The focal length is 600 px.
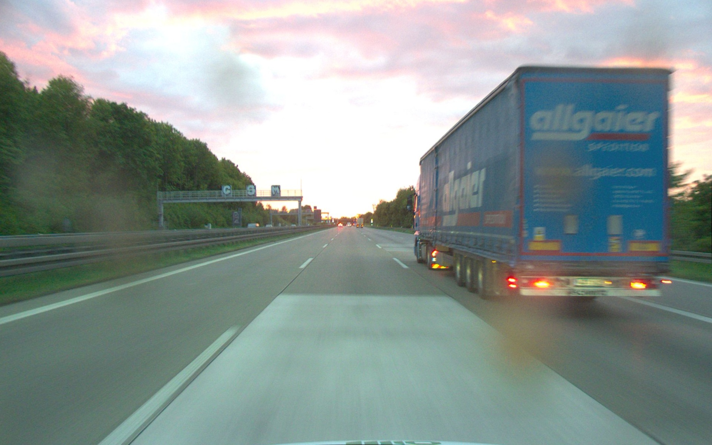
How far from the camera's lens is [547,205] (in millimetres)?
8698

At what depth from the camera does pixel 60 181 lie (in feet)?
256

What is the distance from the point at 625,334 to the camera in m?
8.38

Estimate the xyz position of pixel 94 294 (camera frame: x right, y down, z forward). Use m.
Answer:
(-5.51, 1.49, 12.34)

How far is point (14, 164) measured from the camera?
6336 centimetres

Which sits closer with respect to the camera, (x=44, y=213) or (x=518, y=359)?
(x=518, y=359)

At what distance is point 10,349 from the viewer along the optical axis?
23.1ft

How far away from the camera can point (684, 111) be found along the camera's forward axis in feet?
28.7

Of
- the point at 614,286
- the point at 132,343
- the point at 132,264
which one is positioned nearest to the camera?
the point at 132,343

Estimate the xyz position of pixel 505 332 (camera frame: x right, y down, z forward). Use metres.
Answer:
(2.01, 1.52, 8.37)

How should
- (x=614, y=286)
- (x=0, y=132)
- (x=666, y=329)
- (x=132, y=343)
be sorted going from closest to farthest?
(x=132, y=343) → (x=666, y=329) → (x=614, y=286) → (x=0, y=132)

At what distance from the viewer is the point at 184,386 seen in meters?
5.43

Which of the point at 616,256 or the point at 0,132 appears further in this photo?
the point at 0,132

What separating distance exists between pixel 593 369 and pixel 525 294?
15.5 ft

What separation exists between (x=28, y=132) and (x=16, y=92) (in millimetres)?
12085

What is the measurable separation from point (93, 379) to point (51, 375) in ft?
1.63

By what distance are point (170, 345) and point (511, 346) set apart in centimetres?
422

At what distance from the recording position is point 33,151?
79.3m

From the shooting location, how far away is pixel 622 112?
28.6 ft

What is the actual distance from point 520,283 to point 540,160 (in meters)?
2.99

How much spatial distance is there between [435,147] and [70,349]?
1425cm

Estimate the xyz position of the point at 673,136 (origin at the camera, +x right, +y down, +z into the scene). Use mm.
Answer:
(4574, -1157, 8786)
